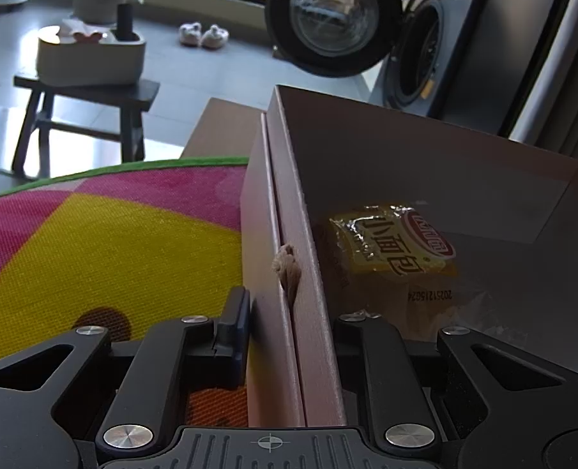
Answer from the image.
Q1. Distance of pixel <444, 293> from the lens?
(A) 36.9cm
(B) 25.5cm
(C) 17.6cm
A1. C

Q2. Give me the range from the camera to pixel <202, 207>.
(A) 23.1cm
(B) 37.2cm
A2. A

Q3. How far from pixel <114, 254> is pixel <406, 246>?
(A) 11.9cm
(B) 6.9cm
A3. A

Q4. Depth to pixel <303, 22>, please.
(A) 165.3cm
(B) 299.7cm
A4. A

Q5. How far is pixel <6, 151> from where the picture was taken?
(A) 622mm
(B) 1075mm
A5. B

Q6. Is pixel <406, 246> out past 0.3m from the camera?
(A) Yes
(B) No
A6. B

